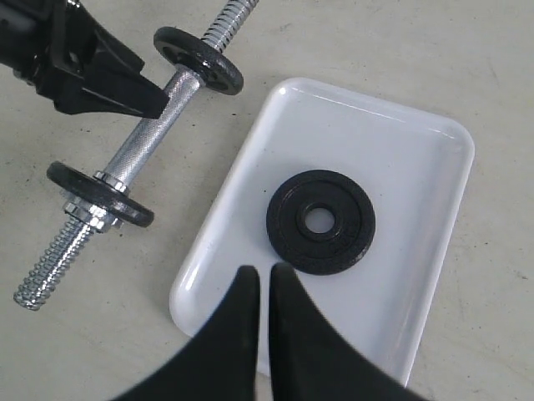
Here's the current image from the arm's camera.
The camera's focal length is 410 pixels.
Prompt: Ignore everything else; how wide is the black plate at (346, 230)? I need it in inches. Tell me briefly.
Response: The black plate at (346, 230) measures 3.7 in across.

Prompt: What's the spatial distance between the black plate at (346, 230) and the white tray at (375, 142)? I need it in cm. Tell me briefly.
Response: The black plate at (346, 230) and the white tray at (375, 142) are 9.7 cm apart.

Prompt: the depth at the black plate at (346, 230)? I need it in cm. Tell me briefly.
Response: The depth of the black plate at (346, 230) is 35.0 cm.

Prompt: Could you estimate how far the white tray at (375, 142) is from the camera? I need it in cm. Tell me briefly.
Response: The white tray at (375, 142) appears at a camera distance of 39.3 cm.

